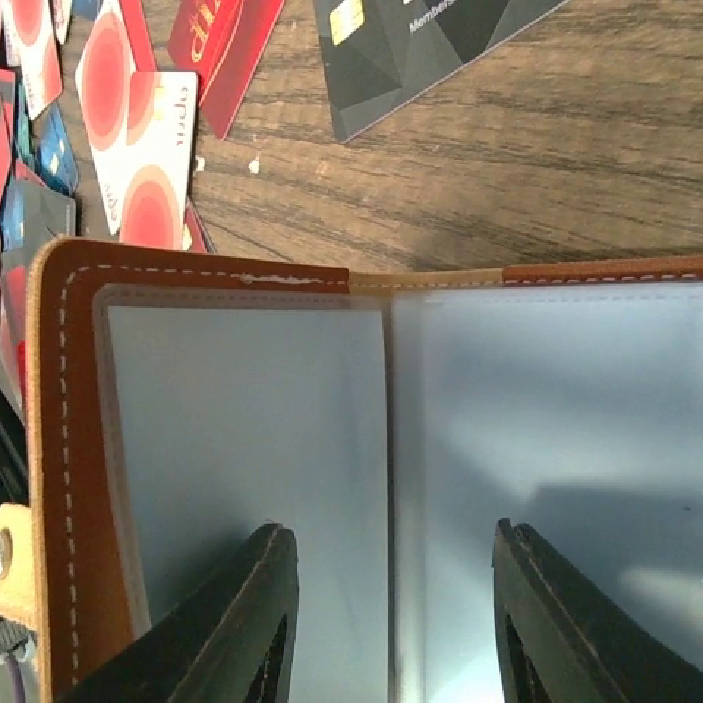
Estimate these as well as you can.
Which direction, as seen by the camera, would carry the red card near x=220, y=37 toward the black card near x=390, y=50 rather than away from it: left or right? right
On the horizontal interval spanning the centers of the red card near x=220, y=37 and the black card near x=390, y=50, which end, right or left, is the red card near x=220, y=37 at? left
